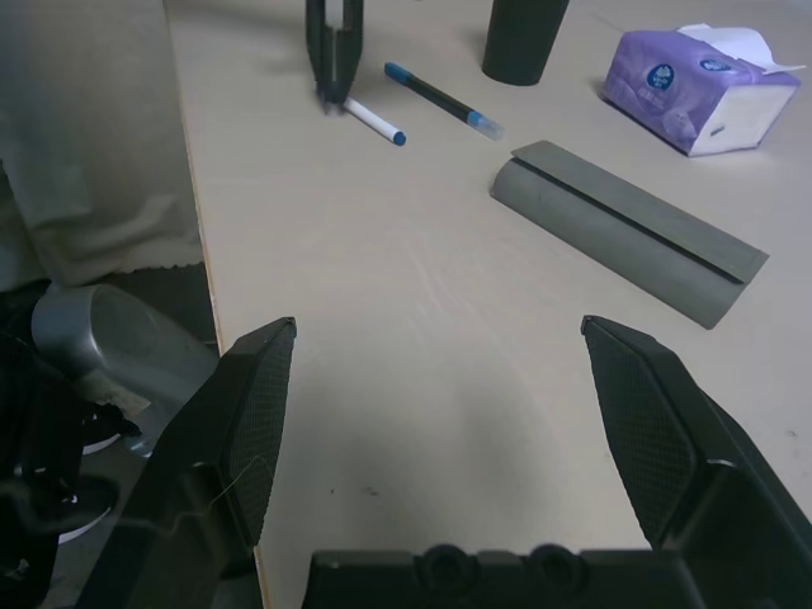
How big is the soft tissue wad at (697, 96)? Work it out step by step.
Real span: about 14.9 cm
Edges: (614, 58), (768, 128)
Span in pixels = sqrt((768 - 614)^2 + (128 - 58)^2) = 169 px
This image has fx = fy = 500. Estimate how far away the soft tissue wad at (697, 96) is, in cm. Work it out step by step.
Depth = focal length * real span / span in pixels = 500 * 14.9 / 169 = 44.1 cm
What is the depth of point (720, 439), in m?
0.08
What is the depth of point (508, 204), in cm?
33.9
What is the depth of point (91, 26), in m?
0.92
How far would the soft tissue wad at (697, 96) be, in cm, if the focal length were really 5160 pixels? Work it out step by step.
Depth = focal length * real span / span in pixels = 5160 * 14.9 / 169 = 454.9 cm
